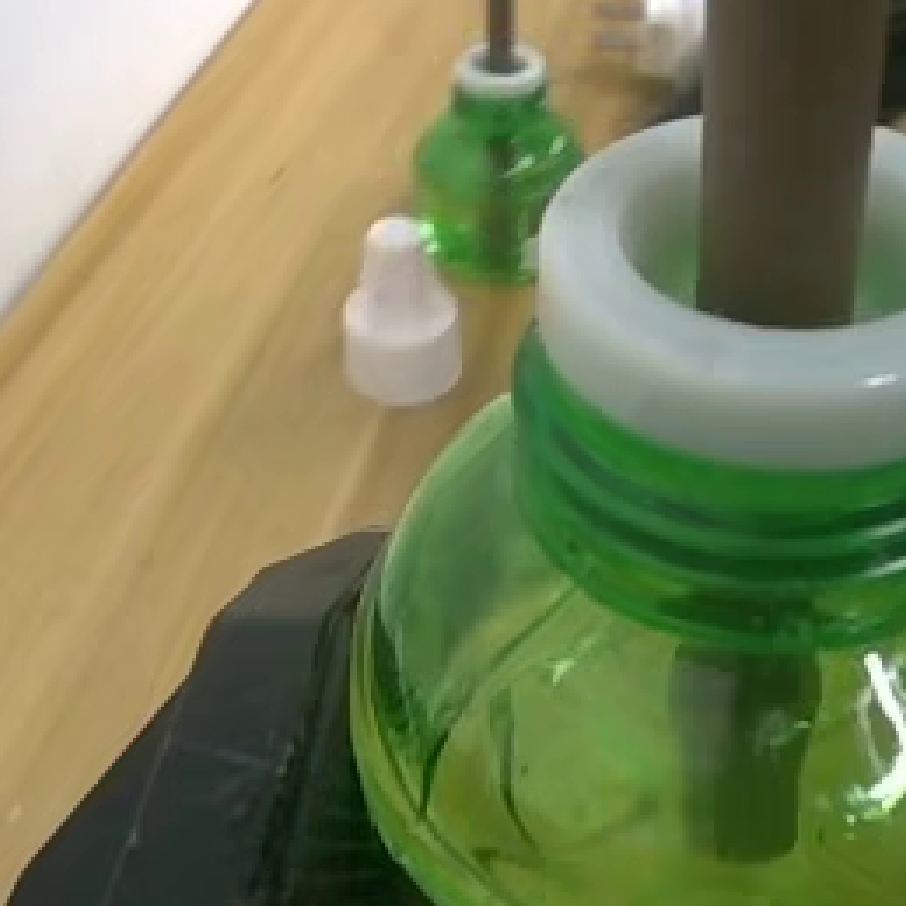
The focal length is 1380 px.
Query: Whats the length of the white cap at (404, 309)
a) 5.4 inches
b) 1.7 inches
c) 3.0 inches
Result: b
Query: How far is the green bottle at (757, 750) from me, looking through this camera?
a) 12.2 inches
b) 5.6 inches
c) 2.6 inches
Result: c
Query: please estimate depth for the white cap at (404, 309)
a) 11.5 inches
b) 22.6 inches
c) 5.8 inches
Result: a
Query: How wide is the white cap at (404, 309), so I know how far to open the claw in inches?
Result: 1.0 inches
